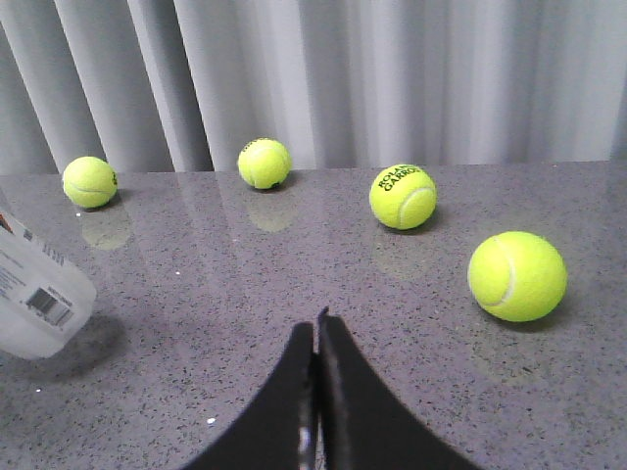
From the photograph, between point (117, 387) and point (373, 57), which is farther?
point (373, 57)

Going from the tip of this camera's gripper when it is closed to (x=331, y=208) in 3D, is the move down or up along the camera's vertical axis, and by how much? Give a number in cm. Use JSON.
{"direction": "up", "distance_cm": 5.1}

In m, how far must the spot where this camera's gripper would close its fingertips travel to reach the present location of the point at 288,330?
0.282

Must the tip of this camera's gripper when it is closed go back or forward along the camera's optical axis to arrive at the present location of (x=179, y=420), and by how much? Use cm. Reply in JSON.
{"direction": "forward", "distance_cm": 21.0}

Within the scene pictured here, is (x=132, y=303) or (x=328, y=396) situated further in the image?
(x=132, y=303)

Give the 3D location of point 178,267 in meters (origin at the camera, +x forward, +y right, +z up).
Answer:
(0.498, -0.136, -0.045)

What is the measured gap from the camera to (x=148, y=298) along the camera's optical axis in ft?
1.498

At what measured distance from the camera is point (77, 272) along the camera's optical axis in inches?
14.99

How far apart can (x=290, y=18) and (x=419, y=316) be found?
0.411 meters

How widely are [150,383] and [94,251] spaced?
24.5 centimetres

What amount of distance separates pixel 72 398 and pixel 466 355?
0.288 m

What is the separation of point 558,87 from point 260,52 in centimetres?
38.3

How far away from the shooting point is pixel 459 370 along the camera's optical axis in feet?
1.099

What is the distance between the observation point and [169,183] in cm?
70.6

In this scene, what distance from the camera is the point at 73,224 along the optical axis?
2.038 ft

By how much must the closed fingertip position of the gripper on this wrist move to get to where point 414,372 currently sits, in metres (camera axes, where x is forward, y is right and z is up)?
(0.222, 0.070, -0.072)

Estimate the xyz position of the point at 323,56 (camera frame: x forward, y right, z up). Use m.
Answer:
(0.634, 0.017, 0.219)

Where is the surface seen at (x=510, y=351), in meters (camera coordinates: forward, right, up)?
(0.345, 0.142, -0.091)

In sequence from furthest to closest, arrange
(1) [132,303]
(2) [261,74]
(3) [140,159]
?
(3) [140,159] → (2) [261,74] → (1) [132,303]

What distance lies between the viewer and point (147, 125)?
2.471 feet

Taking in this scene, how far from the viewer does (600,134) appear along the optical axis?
23.64 inches

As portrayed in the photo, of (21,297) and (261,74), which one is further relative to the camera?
(261,74)

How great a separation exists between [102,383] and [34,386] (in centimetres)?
5.4

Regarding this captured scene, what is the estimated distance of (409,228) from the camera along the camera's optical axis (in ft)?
1.672

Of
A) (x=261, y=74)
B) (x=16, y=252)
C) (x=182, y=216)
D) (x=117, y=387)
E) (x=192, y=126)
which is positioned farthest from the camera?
(x=192, y=126)

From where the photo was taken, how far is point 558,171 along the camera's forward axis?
0.588 m

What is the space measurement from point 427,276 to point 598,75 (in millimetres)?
350
